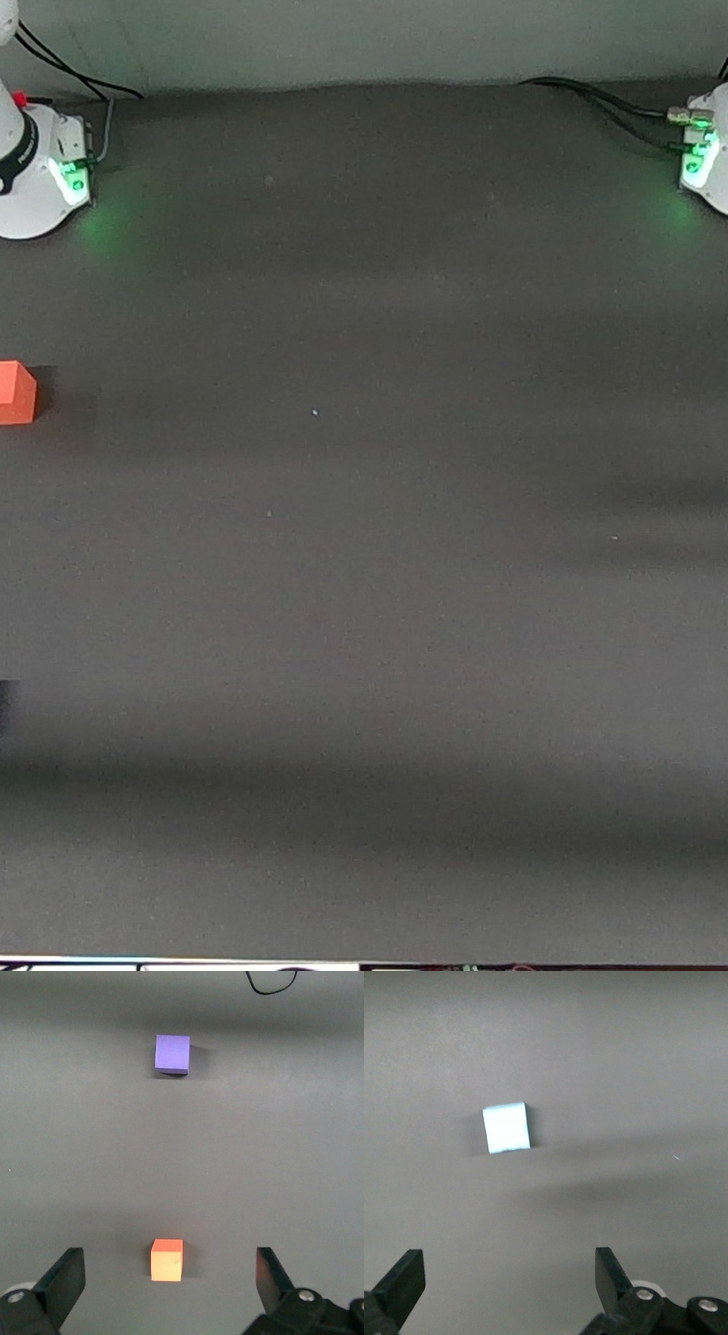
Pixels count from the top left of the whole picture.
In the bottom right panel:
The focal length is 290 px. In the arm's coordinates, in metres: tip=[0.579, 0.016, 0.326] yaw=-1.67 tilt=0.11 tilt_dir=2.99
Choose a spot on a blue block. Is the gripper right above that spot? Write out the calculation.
Blue block: at (507, 1129)
Spot straight below the gripper: (523, 1156)
Offset right in the image ≈ -0.020 m
Offset up in the image ≈ 0.051 m
Image right, in the arm's axes = (cos(yaw), sin(yaw)) = (cos(-1.67), sin(-1.67)) = (-0.099, -0.995)
Image up, in the arm's axes = (-sin(yaw), cos(yaw)) = (0.995, -0.099)
Move = offset right × image right + offset up × image up = -0.020 × (-0.099, -0.995) + 0.051 × (0.995, -0.099) = (0.053, 0.015) m
Goal = tip + move = (0.579, 0.016) + (0.053, 0.015) = (0.632, 0.031) m
Distance to move = √(0.053² + 0.015²) = 0.055 m
Lined up (within 0.02 m)? 0.055 ≥ 0.02, so no
